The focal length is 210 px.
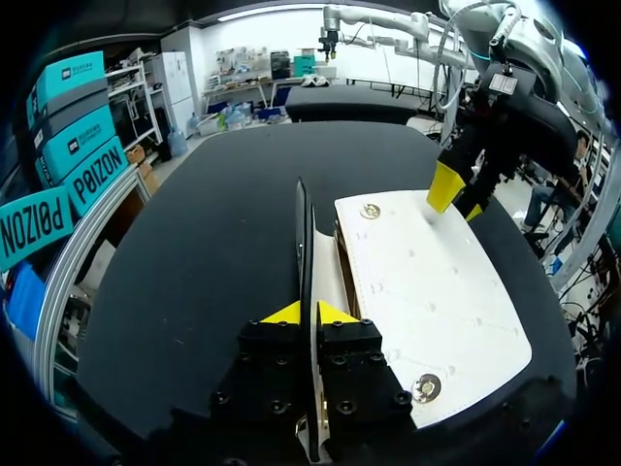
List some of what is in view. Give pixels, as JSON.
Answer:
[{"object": "bag", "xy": [303, 243]}]

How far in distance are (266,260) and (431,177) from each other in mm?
335

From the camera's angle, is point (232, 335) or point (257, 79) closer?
point (232, 335)

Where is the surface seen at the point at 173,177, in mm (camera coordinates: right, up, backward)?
(-328, 130, -402)

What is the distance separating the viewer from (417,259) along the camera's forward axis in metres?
0.144

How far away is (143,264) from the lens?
218 millimetres

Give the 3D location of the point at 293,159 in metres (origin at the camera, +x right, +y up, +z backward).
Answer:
(-0.033, 0.144, -0.395)

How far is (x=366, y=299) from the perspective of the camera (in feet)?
0.435

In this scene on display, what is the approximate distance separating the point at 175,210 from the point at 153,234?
6.1 cm

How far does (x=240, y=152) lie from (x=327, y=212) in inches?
12.03

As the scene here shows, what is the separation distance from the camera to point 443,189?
0.157 metres

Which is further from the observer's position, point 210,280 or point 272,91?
point 272,91

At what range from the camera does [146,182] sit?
72.3cm

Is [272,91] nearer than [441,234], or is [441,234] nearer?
[441,234]

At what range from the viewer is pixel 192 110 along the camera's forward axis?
3164mm

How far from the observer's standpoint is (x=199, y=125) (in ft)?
10.328

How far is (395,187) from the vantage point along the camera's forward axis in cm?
31.2

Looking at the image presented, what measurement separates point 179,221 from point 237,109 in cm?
390.4
